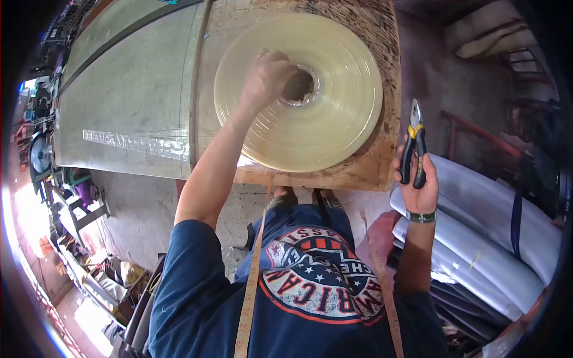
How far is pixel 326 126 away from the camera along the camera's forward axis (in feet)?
1.241

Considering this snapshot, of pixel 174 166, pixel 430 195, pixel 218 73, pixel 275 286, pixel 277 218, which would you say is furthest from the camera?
pixel 277 218

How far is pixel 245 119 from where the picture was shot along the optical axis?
1.045 feet

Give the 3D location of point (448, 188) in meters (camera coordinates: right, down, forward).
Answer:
(0.987, 0.073, 0.817)

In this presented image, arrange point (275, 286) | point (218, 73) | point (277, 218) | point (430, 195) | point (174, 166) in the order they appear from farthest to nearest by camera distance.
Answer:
1. point (277, 218)
2. point (174, 166)
3. point (218, 73)
4. point (430, 195)
5. point (275, 286)

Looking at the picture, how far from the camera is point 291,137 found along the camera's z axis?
391mm

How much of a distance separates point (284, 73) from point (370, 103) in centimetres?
19.9

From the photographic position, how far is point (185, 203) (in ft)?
0.877

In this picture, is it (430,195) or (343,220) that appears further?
(343,220)

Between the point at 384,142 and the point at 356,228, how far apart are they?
114.6cm

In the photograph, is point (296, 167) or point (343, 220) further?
point (343, 220)

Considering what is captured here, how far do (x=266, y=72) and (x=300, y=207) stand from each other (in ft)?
1.554

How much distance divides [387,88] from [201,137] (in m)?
0.521

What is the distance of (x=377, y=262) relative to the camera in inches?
10.54

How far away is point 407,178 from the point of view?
0.990ft

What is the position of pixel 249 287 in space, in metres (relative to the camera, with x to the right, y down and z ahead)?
(-0.055, 0.152, 0.215)

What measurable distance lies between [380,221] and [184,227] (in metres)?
1.508

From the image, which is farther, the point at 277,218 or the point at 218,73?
the point at 277,218

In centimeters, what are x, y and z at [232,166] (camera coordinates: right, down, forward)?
(-10.6, -1.9, 32.9)

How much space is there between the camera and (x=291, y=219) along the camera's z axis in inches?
22.40

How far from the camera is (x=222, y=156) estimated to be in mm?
301

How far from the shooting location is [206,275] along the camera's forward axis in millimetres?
202

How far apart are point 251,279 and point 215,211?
0.142 metres
